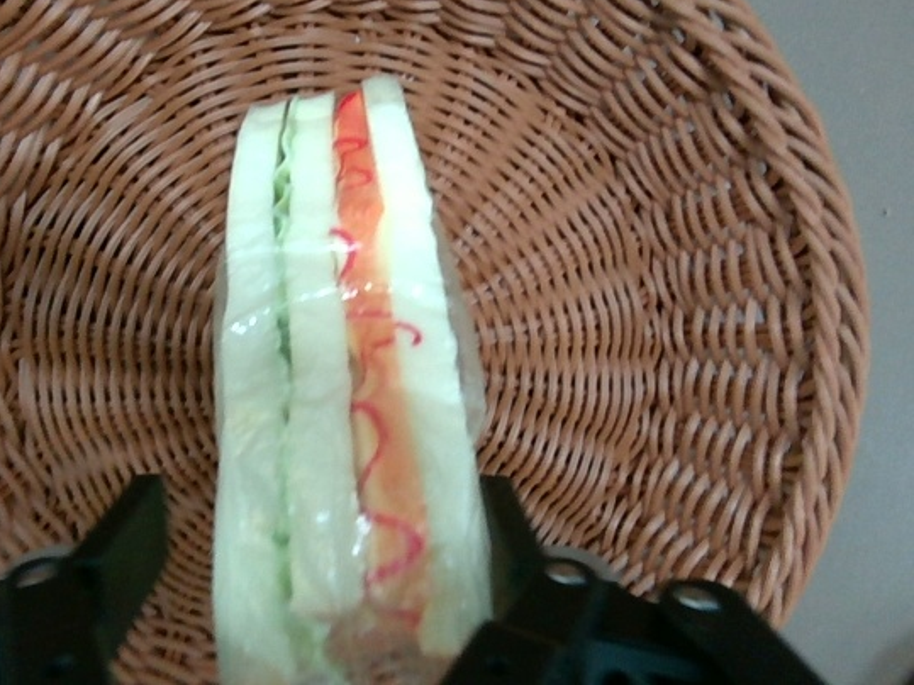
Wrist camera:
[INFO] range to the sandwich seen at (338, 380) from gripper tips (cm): 5.0
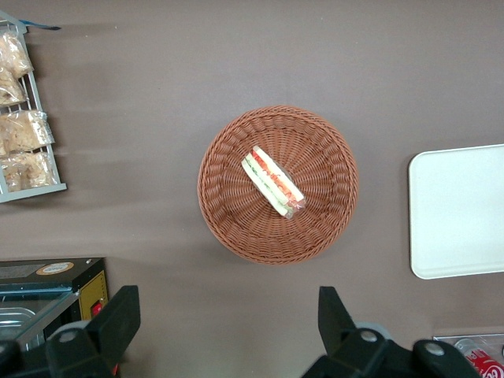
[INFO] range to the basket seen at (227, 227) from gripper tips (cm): 43.3
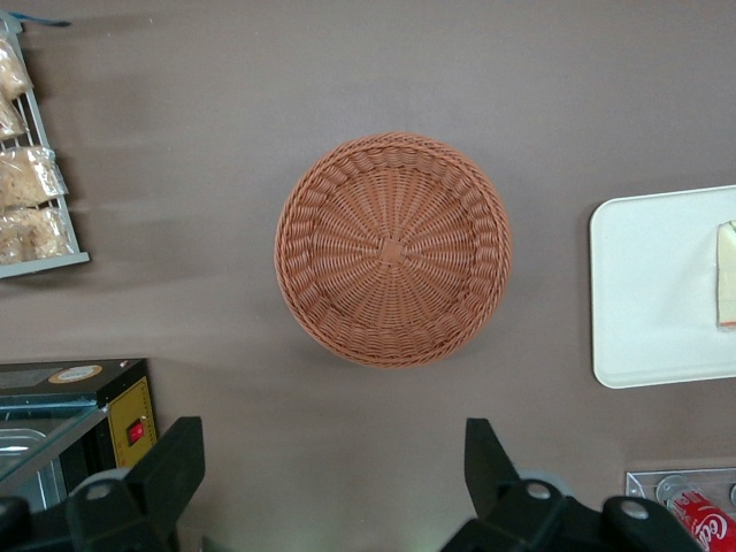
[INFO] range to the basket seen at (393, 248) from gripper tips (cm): 44.2
